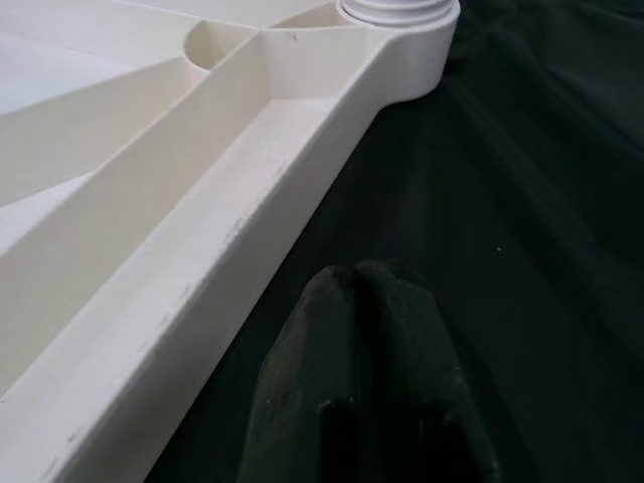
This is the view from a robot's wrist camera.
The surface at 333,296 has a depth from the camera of 74 millimeters.
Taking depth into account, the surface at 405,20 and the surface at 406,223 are 99 millimeters apart.
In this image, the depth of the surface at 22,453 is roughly 129 millimeters.
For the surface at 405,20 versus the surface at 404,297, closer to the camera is the surface at 404,297.
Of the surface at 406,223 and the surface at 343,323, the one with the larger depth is the surface at 406,223.
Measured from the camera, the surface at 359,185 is 177 millimeters away.
